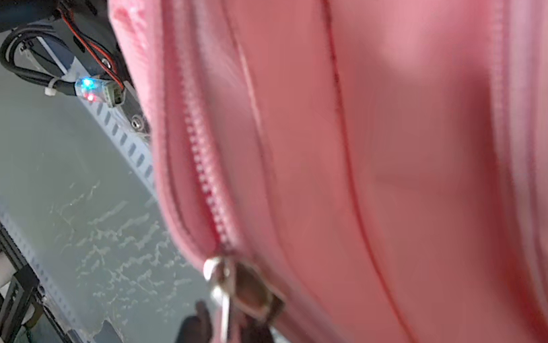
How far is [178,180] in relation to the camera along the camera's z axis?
91 mm

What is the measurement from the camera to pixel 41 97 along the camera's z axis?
1.380 ft

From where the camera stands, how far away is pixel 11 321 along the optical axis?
75.4 cm

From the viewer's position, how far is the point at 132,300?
1.631ft
